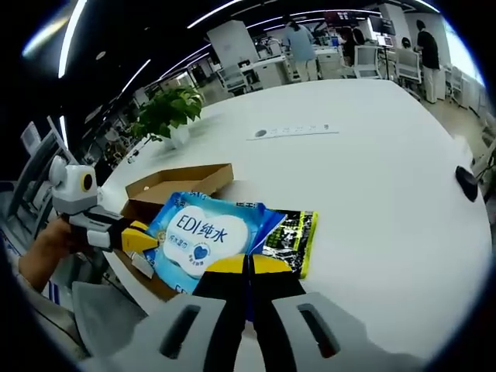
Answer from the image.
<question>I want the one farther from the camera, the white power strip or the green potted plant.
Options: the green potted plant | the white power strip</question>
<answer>the green potted plant</answer>
